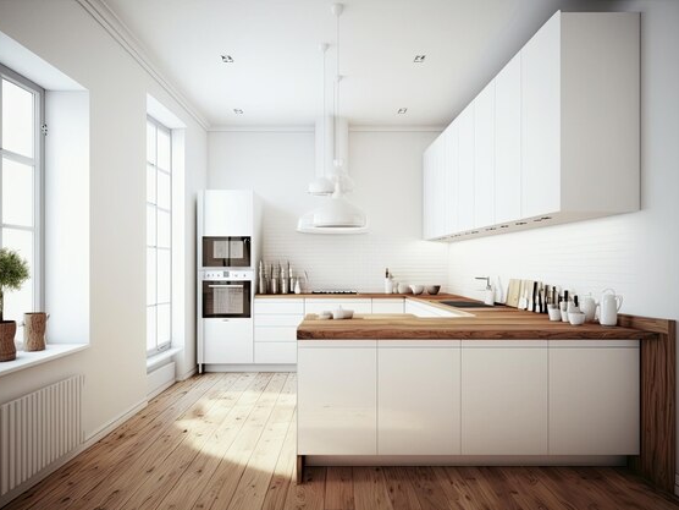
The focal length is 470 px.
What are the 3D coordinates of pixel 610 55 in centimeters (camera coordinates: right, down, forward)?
(159, -117, 282)

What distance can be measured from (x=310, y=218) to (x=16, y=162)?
2430 mm

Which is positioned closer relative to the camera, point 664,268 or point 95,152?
point 664,268

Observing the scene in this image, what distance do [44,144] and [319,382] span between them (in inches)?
95.0

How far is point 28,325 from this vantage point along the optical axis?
9.17 feet

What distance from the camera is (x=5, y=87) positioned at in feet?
9.16

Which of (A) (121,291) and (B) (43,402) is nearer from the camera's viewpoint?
(B) (43,402)

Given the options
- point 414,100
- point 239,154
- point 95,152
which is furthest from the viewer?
point 239,154

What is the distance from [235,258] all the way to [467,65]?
316 cm

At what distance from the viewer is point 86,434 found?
311cm

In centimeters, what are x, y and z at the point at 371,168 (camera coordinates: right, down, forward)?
(42, -115, 624)

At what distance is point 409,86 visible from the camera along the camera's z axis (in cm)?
474

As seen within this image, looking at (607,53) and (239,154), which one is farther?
(239,154)

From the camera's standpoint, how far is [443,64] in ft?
13.9

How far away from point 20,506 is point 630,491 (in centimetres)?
322

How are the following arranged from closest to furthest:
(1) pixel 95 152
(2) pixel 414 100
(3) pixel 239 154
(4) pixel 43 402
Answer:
(4) pixel 43 402 < (1) pixel 95 152 < (2) pixel 414 100 < (3) pixel 239 154

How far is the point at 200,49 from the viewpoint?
153 inches

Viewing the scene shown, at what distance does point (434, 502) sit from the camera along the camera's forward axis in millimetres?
2462

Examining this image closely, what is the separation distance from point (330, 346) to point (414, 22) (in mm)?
2436

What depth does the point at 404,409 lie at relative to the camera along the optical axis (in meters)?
2.77

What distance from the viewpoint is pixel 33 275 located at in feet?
9.84

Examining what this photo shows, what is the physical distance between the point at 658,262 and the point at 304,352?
2044 millimetres

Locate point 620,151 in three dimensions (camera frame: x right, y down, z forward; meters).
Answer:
(1.66, -0.61, 2.83)
